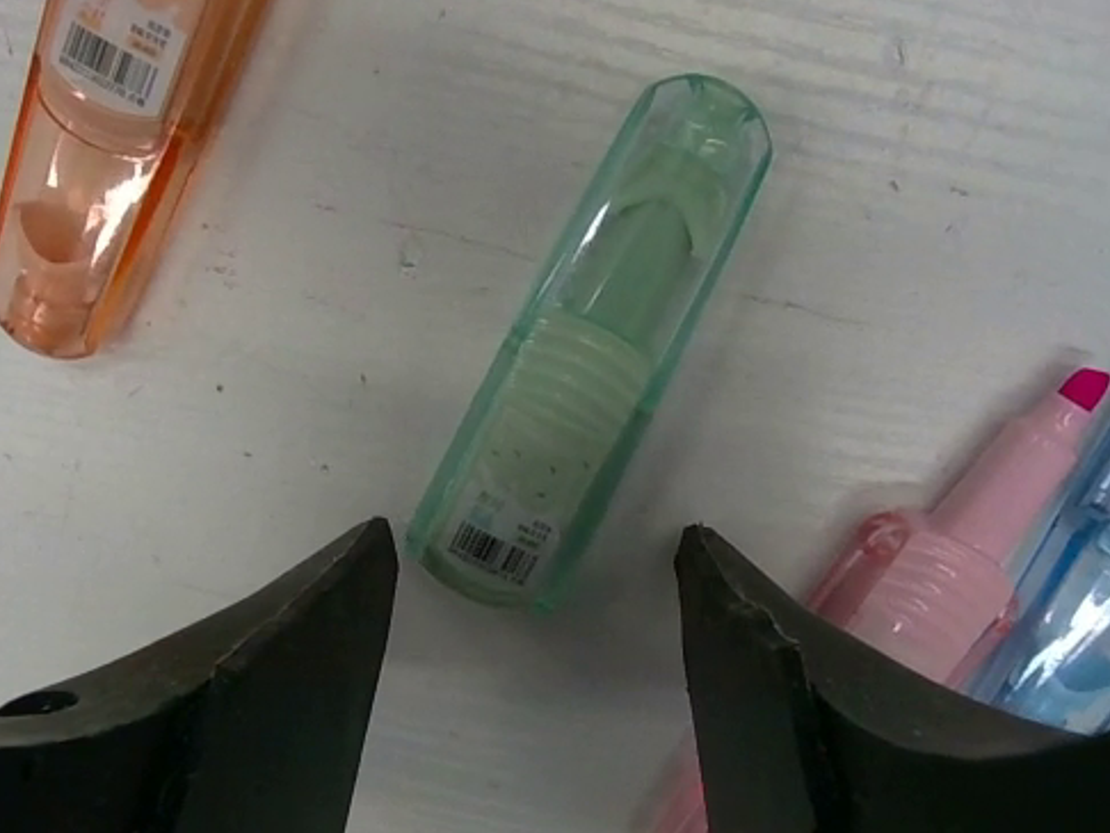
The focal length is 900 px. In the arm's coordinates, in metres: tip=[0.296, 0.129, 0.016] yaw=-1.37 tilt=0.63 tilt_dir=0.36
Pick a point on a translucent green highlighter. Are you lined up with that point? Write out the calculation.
Translucent green highlighter: pixel (590, 345)
Going straight down, the gripper lands at: (533, 548)
Offset right in the image ~ 0.009 m
Offset up in the image ~ 0.035 m
Image right, in the arm's axes = (cos(yaw), sin(yaw)) = (cos(-1.37), sin(-1.37)) = (0.199, -0.980)
Image up, in the arm's axes = (-sin(yaw), cos(yaw)) = (0.980, 0.199)
Move = offset right * image right + offset up * image up = 0.009 * (0.199, -0.980) + 0.035 * (0.980, 0.199) = (0.036, -0.002) m
Target = tip + move = (0.296, 0.129) + (0.036, -0.002) = (0.332, 0.127) m
Length of the move = sqrt(0.036**2 + (-0.002)**2) = 0.036 m
Lined up (within 0.02 m)? 0.036 >= 0.02, so no
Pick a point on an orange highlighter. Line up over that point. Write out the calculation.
Orange highlighter: pixel (126, 106)
Going straight down, the gripper lands at: (533, 548)
Offset right in the image ~ -0.054 m
Offset up in the image ~ 0.069 m
Image right, in the arm's axes = (cos(yaw), sin(yaw)) = (cos(-1.37), sin(-1.37)) = (0.199, -0.980)
Image up, in the arm's axes = (-sin(yaw), cos(yaw)) = (0.980, 0.199)
Move = offset right * image right + offset up * image up = -0.054 * (0.199, -0.980) + 0.069 * (0.980, 0.199) = (0.057, 0.067) m
Target = tip + move = (0.296, 0.129) + (0.057, 0.067) = (0.353, 0.196) m
Length of the move = sqrt(0.057**2 + 0.067**2) = 0.088 m
Lined up before moving (within 0.02 m)? 0.088 >= 0.02, so no
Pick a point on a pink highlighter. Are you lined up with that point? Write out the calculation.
Pink highlighter: pixel (937, 551)
Going straight down, the gripper lands at: (533, 548)
Offset right in the image ~ 0.063 m
Offset up in the image ~ 0.005 m
Image right, in the arm's axes = (cos(yaw), sin(yaw)) = (cos(-1.37), sin(-1.37)) = (0.199, -0.980)
Image up, in the arm's axes = (-sin(yaw), cos(yaw)) = (0.980, 0.199)
Move = offset right * image right + offset up * image up = 0.063 * (0.199, -0.980) + 0.005 * (0.980, 0.199) = (0.017, -0.061) m
Target = tip + move = (0.296, 0.129) + (0.017, -0.061) = (0.313, 0.068) m
Length of the move = sqrt(0.017**2 + (-0.061)**2) = 0.063 m
Lined up (within 0.02 m)? 0.063 >= 0.02, so no
